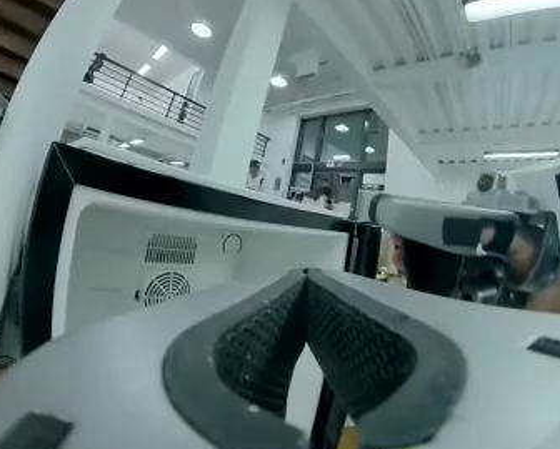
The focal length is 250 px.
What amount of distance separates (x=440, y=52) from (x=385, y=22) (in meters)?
0.678

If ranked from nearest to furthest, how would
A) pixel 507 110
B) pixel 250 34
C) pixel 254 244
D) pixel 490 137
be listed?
pixel 254 244 → pixel 250 34 → pixel 507 110 → pixel 490 137

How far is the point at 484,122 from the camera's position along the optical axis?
2843 mm

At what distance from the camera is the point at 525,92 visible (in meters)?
1.908

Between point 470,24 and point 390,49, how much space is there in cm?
81.4

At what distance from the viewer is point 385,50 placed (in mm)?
1968

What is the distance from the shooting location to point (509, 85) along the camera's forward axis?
6.246ft

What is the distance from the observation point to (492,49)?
1.478m

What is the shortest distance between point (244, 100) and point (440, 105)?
9.768ft

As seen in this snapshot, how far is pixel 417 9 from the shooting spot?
52.56 inches

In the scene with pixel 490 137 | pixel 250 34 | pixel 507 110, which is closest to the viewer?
pixel 250 34

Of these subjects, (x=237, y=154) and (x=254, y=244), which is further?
(x=237, y=154)

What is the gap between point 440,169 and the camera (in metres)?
4.493

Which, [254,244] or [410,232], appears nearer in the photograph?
[410,232]

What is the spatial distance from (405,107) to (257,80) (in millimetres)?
2733

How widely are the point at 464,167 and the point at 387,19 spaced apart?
157.19 inches

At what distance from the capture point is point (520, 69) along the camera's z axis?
1428 millimetres

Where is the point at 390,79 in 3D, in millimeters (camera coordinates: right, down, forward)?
(1198, -1500, 2217)

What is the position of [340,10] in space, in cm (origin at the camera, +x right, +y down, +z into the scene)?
(50.6, -176.3, 156.8)

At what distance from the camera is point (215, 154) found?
3.680 ft

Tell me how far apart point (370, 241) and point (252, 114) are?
3.405 ft

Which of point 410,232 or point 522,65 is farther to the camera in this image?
point 522,65

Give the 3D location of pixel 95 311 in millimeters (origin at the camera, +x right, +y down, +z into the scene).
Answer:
(-271, 143, 346)
